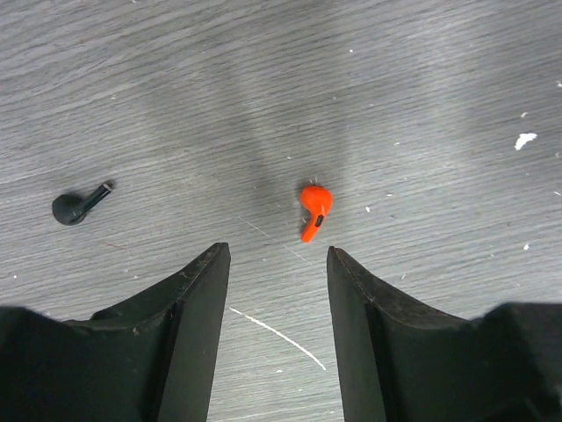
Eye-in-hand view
Between the point at (191, 43) and the point at (197, 259), the one closer to the camera is the point at (197, 259).
Between the point at (366, 287) and the point at (228, 99), the one closer to the camera is the point at (366, 287).
Measured from the camera, the point at (82, 65) is 15.5 cm away.
In camera coordinates, the point at (53, 127) has a depth of 16.7 cm.
The point at (228, 99) lies at a distance from the point at (53, 127) of about 8.8 cm.
As the crow flies, the point at (191, 43) to the point at (197, 259) is 9.7 cm.
In camera coordinates, the point at (291, 118) has a depth of 16.4 cm.
